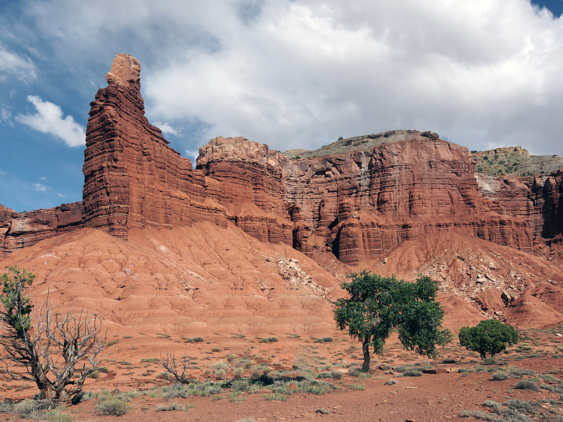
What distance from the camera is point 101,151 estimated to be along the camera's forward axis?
6313cm

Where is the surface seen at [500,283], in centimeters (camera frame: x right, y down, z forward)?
(3897, 1287, 7834)

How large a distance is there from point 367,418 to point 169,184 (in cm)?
6253

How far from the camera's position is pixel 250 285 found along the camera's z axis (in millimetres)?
60313

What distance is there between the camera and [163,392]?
19519mm

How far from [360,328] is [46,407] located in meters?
16.3

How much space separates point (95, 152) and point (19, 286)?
51741 mm

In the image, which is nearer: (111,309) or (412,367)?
(412,367)

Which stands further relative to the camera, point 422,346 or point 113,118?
point 113,118

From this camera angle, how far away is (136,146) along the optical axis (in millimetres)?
65745

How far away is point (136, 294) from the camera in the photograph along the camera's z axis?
46241mm

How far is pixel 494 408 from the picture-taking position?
1495cm

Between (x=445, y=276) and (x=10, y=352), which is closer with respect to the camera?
(x=10, y=352)

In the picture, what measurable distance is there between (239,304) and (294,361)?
1963cm

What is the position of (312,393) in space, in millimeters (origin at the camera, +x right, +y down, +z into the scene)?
(1355, 8063, 19195)

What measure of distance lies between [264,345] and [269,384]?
1979cm

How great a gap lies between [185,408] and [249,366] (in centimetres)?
1507

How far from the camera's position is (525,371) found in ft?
81.5

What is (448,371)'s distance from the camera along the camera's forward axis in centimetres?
2772

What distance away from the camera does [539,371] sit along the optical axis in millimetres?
27228

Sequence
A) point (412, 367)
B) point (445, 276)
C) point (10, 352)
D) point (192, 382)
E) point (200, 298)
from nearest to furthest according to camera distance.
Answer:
point (10, 352)
point (192, 382)
point (412, 367)
point (200, 298)
point (445, 276)

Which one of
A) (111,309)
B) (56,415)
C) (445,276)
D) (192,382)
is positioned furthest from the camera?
(445,276)

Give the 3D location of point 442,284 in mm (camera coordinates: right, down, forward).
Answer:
(28809, 13187, 78149)
